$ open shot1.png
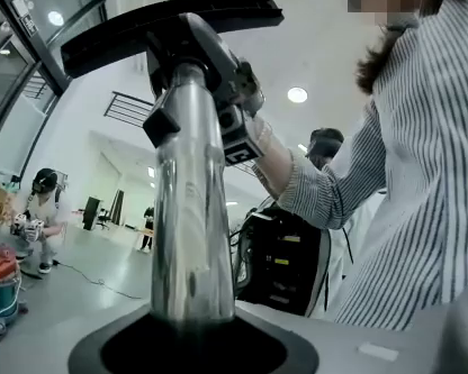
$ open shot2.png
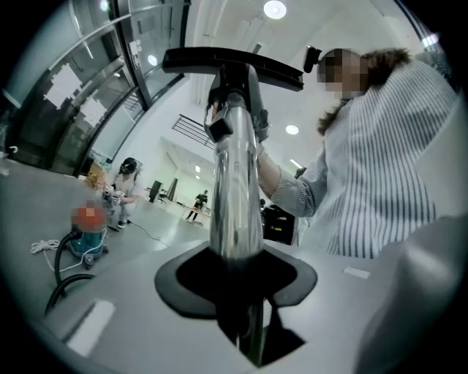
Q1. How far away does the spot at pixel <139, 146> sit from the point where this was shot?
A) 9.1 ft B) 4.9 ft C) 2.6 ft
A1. A) 9.1 ft

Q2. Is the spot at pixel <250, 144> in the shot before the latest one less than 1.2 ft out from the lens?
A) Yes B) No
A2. A) Yes

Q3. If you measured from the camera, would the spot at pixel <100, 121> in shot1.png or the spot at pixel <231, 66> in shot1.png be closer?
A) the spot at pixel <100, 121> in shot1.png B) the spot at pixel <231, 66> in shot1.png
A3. B) the spot at pixel <231, 66> in shot1.png

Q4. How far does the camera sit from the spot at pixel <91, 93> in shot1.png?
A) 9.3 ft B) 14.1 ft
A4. A) 9.3 ft

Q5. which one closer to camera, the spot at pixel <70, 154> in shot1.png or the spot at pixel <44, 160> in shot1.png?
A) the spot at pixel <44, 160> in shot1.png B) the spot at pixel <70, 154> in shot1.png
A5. A) the spot at pixel <44, 160> in shot1.png

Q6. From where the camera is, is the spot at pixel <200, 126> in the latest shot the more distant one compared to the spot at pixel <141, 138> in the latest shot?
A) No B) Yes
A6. B) Yes

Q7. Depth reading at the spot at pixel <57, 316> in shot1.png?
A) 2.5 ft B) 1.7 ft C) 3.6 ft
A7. B) 1.7 ft

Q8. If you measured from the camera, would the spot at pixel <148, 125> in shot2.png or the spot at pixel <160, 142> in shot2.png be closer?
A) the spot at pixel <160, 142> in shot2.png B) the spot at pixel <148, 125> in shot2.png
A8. B) the spot at pixel <148, 125> in shot2.png

